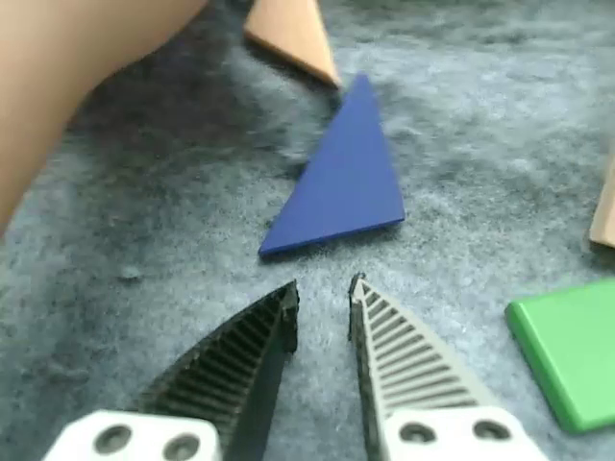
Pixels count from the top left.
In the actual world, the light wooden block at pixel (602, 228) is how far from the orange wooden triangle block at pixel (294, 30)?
114 millimeters
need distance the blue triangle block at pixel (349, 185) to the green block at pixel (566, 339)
75 millimeters
